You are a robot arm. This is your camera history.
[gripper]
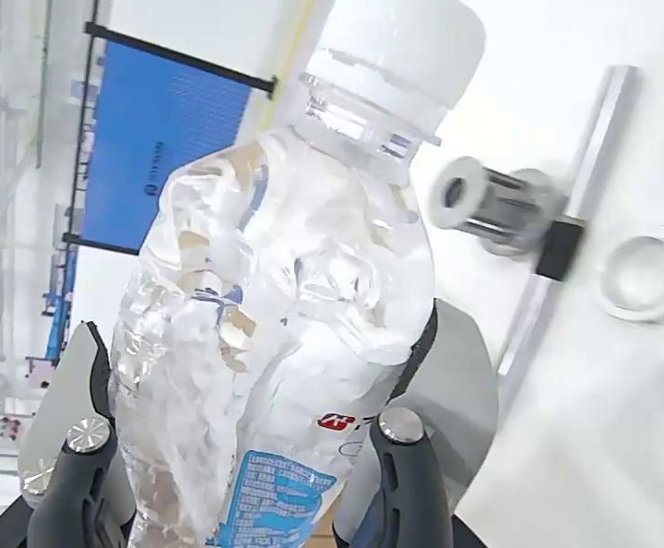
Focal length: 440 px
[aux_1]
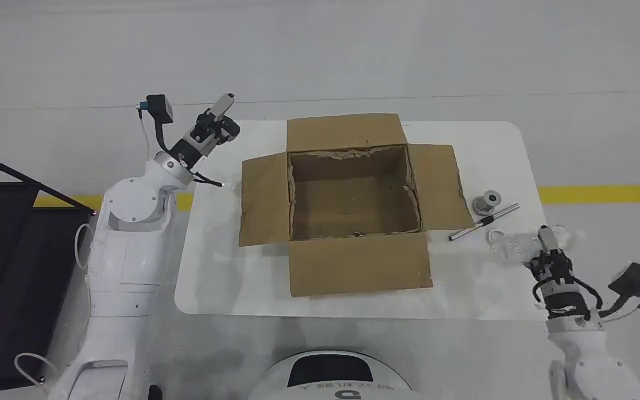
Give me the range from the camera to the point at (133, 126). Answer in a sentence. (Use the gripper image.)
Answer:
The point at (133, 126) has a depth from the camera of 2.84 m.
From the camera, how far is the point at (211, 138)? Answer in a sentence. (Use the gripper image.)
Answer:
Measured from the camera, the point at (211, 138) is 3.07 m away.
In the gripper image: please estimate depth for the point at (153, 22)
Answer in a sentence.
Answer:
The camera is separated from the point at (153, 22) by 2.57 m.
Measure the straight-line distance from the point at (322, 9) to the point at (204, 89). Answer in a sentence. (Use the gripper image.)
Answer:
The real-world distance between the point at (322, 9) and the point at (204, 89) is approximately 0.89 m.
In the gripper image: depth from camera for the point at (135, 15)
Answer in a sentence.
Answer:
The camera is separated from the point at (135, 15) by 2.52 m.
